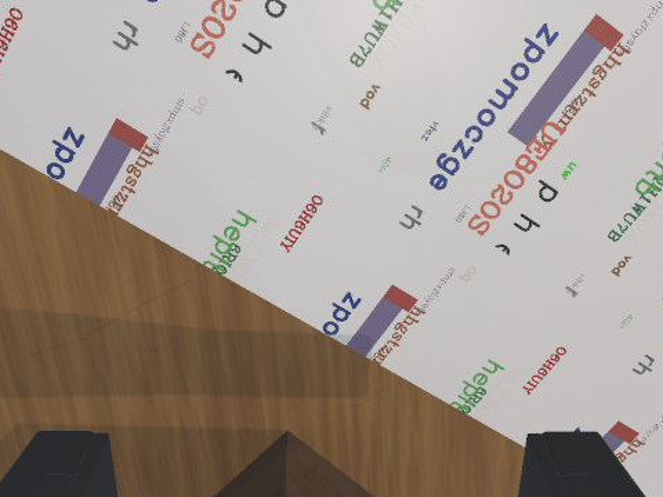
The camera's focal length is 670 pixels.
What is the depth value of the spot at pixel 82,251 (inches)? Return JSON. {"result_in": 4.5}
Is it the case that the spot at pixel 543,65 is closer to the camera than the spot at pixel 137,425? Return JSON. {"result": true}
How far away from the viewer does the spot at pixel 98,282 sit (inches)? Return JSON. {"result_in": 4.6}
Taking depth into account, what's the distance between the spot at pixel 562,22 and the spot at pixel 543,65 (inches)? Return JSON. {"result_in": 0.3}
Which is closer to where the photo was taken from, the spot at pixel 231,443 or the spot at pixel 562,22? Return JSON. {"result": "spot at pixel 562,22"}
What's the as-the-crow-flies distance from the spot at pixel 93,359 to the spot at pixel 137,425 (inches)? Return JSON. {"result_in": 0.6}
